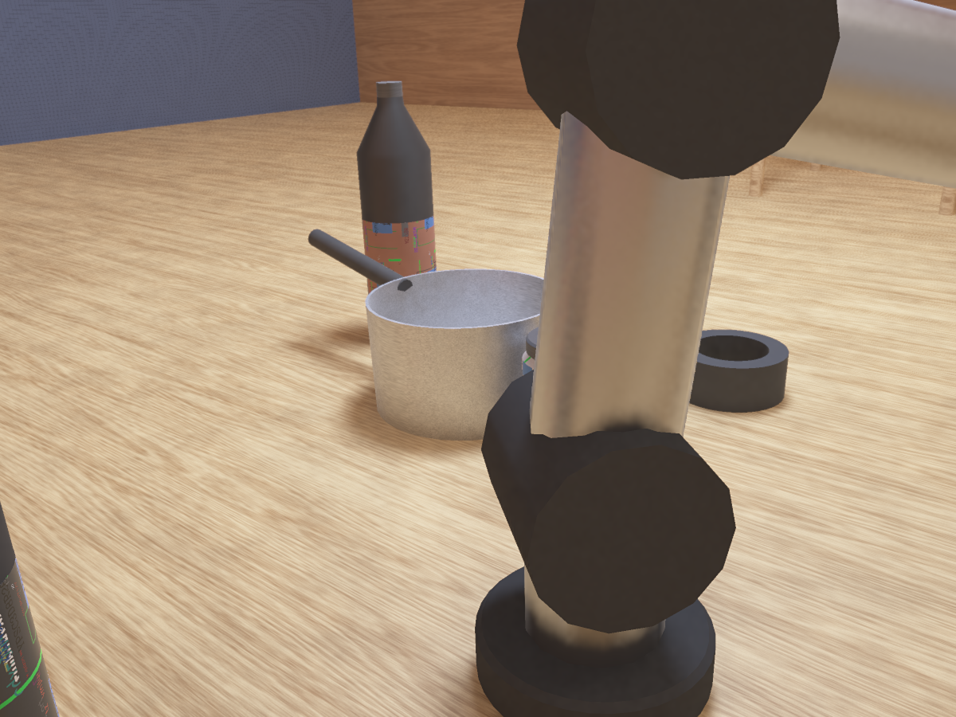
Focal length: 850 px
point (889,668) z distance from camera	51.5 centimetres
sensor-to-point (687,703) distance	46.6 centimetres
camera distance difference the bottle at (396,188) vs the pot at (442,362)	20.2 centimetres
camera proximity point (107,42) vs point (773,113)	point (773,113)
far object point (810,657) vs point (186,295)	point (186,295)
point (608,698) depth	45.3 centimetres
